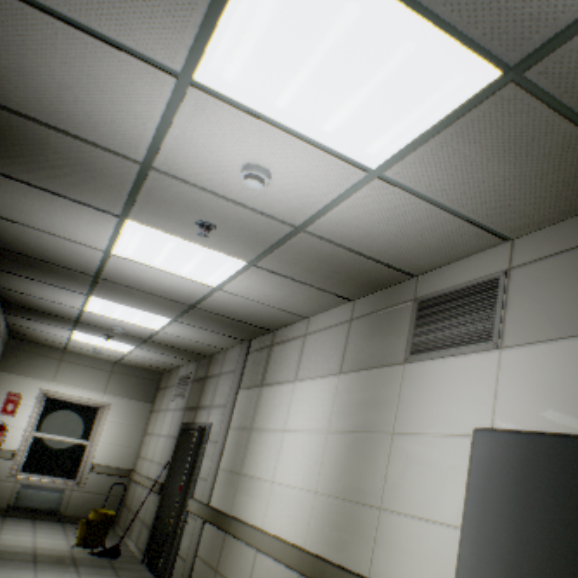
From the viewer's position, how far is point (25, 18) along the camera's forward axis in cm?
254

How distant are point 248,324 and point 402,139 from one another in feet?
14.6

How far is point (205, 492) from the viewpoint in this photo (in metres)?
7.22

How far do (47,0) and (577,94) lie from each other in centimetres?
208

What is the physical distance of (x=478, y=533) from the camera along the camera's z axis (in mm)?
2092

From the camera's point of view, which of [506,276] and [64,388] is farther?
[64,388]

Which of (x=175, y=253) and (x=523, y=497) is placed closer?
(x=523, y=497)

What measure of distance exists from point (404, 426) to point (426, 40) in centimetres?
250

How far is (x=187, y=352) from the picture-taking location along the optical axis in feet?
31.4

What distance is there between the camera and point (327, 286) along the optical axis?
4.79 metres

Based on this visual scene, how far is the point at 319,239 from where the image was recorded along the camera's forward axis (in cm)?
390

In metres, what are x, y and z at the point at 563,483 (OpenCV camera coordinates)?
(1.03, 0.73, 1.89)

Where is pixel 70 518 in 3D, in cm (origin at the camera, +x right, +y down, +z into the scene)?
(-424, 464, 1192)

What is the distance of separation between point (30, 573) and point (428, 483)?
6233mm

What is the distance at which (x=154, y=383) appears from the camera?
515 inches

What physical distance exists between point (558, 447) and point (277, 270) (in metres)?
3.06

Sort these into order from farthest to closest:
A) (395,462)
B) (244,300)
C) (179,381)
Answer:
(179,381) > (244,300) > (395,462)

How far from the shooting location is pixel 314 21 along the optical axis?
2.07 m

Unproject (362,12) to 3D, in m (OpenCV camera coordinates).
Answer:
(0.27, -0.96, 1.96)

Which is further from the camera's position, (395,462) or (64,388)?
(64,388)

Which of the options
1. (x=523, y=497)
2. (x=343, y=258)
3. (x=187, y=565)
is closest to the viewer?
(x=523, y=497)

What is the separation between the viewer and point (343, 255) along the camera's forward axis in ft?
13.3

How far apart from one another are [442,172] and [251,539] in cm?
408
